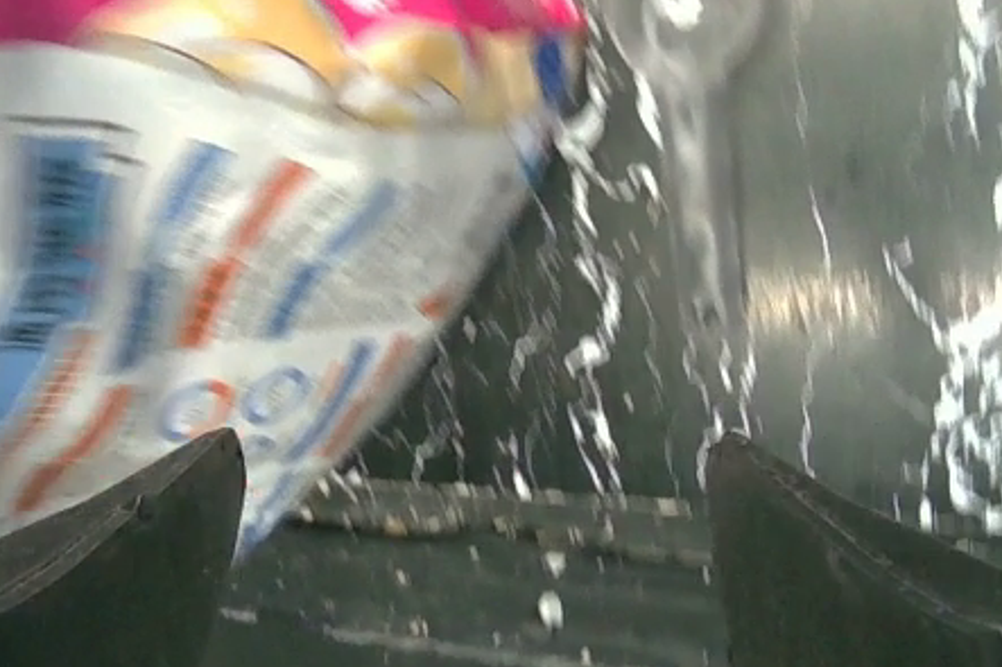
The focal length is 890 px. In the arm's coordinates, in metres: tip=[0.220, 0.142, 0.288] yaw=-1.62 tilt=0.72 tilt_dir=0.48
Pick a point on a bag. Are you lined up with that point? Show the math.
Bag: pixel (96, 218)
Spot straight below the gripper: (727, 244)
Error right in the picture ≈ -0.097 m
Error up in the picture ≈ 0.034 m
Picture right, in the arm's axes = (cos(yaw), sin(yaw)) = (cos(-1.62), sin(-1.62)) = (-0.049, -0.999)
Picture up, in the arm's axes = (-sin(yaw), cos(yaw)) = (0.999, -0.049)
Move = error right × picture right + error up × picture up = -0.097 × (-0.049, -0.999) + 0.034 × (0.999, -0.049) = (0.039, 0.095) m
Goal = tip + move = (0.220, 0.142) + (0.039, 0.095) = (0.259, 0.237) m
Length of the move = √(0.039² + 0.095²) = 0.103 m
Lined up (within 0.02 m)? 0.103 ≥ 0.02, so no
